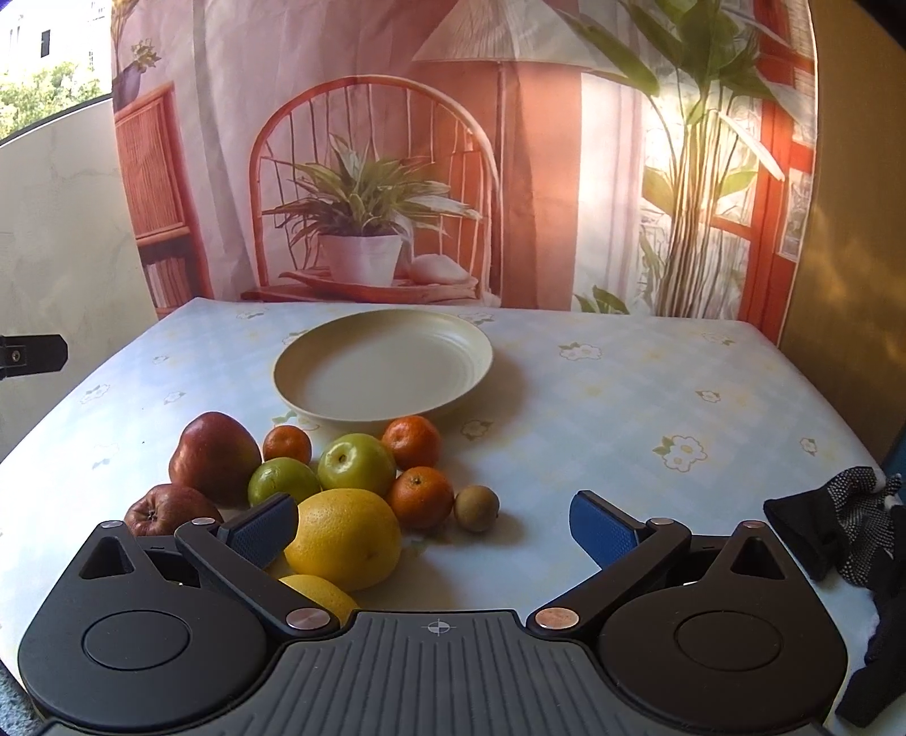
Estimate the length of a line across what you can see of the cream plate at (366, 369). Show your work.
Real size ≈ 18.9 cm
Opposite edges: (282, 398), (485, 336)
Apparent size = √((485 - 282)² + (398 - 336)²) = 212 px
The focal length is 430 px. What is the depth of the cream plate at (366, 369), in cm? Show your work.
Distance = focal length · real size / apparent size = 430 · 18.9 / 212 = 38.3 cm
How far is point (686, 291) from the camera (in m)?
0.549
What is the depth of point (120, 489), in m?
0.275
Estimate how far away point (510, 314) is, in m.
0.497
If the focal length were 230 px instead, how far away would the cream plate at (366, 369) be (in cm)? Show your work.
Distance = focal length · real size / apparent size = 230 · 18.9 / 212 = 20.5 cm
